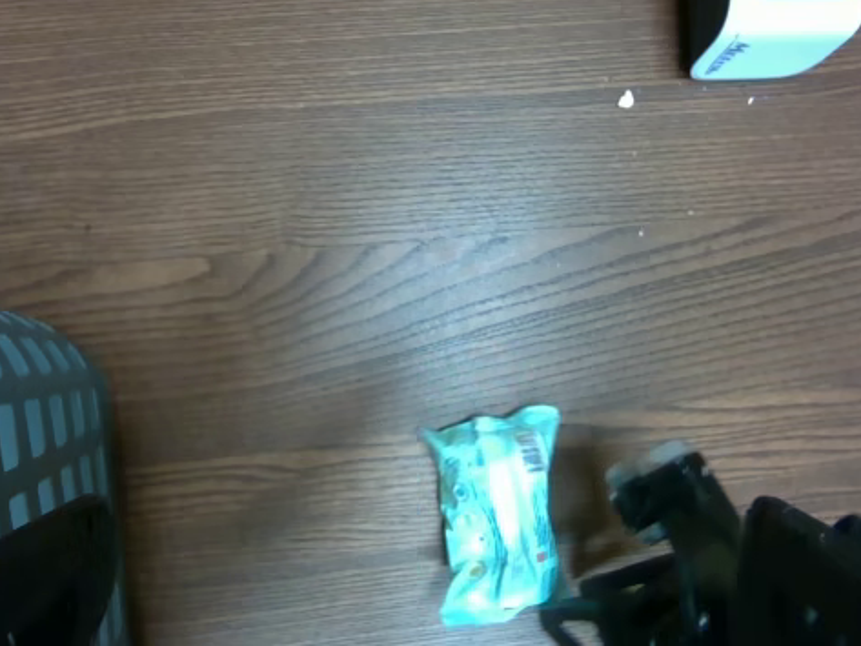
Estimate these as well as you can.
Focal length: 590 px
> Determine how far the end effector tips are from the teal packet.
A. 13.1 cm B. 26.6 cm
B. 26.6 cm
